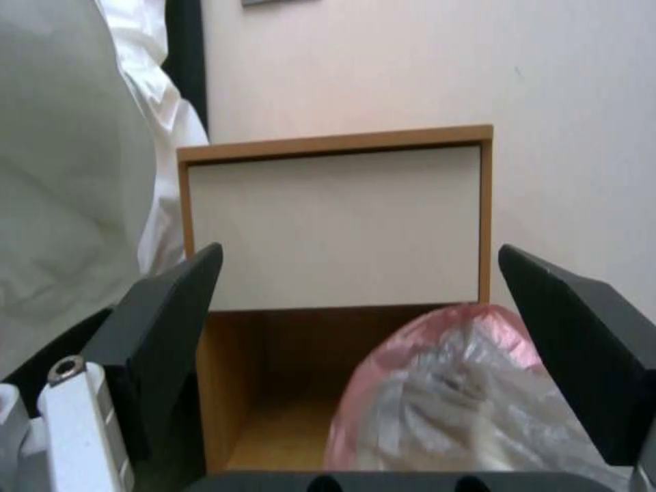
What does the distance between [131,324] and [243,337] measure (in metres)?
0.561

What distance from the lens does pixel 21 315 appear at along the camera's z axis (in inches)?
9.77

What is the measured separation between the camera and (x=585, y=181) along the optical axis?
0.697 meters

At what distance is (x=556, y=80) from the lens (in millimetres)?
676

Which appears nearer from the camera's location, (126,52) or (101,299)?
(101,299)

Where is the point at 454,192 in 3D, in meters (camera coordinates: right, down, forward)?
(0.151, -0.049, 0.404)

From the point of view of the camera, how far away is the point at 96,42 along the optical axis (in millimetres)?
180

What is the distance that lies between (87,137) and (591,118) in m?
0.847

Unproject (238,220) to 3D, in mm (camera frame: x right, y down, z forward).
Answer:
(-116, -26, 429)

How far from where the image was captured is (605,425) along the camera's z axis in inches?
2.95

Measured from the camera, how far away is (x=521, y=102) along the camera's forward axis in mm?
688

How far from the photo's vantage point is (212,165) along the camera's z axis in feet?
1.382

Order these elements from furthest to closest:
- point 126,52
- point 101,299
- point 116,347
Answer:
1. point 126,52
2. point 101,299
3. point 116,347

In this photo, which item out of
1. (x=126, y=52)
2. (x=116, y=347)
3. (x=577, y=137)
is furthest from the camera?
(x=577, y=137)

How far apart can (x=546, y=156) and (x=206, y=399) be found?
0.735 m

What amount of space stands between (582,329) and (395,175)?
336 millimetres

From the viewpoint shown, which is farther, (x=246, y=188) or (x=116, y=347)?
(x=246, y=188)

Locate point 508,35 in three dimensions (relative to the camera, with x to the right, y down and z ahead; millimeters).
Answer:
(363, -322, 673)

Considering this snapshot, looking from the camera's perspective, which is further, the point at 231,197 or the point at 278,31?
the point at 278,31

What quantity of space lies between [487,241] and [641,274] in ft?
1.847

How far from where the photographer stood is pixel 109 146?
24.2 centimetres

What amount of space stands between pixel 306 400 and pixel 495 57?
64.8 cm

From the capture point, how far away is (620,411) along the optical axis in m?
0.071
